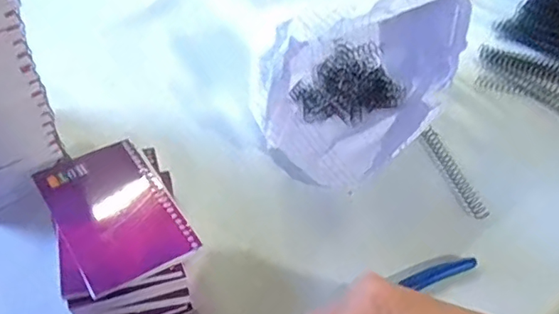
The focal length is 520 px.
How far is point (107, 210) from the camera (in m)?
0.387
